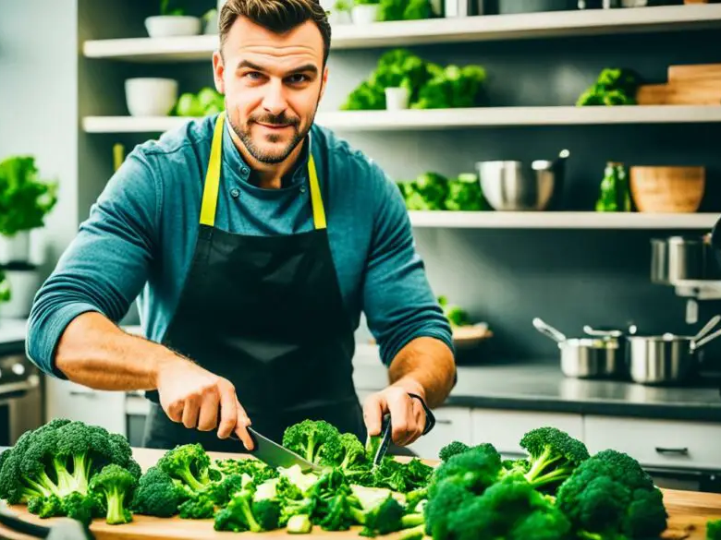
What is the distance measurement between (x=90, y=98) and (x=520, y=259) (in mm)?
1857

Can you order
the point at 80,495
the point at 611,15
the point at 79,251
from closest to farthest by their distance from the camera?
the point at 80,495, the point at 79,251, the point at 611,15

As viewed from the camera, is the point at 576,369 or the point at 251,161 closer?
the point at 251,161

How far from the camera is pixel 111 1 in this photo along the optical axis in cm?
440

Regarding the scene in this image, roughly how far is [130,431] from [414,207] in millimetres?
1308

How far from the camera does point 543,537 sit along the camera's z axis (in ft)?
4.33

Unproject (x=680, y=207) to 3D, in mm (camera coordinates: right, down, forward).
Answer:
(1079, -212, 3609)

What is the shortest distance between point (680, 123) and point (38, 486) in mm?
2872

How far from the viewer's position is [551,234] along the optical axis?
4.06 metres

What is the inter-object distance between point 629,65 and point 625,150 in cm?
31

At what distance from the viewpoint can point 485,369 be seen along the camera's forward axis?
3.75 m

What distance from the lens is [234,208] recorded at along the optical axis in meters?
2.44

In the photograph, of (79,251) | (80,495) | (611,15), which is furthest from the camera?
(611,15)

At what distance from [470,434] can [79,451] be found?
1827mm

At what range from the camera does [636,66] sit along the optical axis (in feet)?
12.7

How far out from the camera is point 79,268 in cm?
210

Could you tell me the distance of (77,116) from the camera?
4248mm

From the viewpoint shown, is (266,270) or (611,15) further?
(611,15)

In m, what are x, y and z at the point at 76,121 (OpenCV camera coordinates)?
(-1.15, -0.60, 4.25)

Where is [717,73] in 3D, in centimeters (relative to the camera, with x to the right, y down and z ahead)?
(119, -66, 358)

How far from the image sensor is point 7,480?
1677 mm

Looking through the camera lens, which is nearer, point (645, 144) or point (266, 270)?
point (266, 270)

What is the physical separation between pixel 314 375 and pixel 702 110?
1761mm
